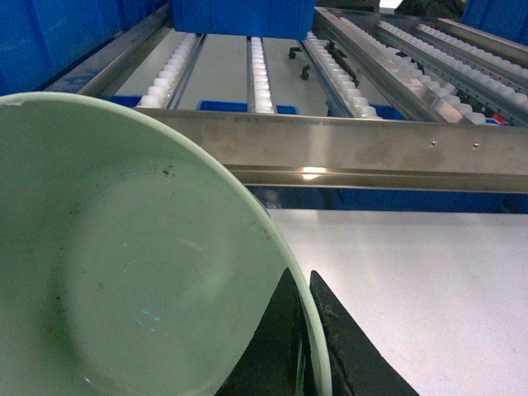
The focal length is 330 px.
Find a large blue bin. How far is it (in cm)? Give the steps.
Location: (259, 18)
Edge pixels: (173, 19), (312, 19)
Size in pixels = 312 - 173 = 139 px
Physical size: about 32.7 cm
Depth = focal length * physical size / size in pixels = 330 * 32.7 / 139 = 77.6 cm
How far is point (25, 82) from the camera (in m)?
0.38
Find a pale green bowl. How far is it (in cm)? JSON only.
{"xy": [143, 263], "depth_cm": 11.4}
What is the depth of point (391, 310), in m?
0.42
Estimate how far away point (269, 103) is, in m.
0.47
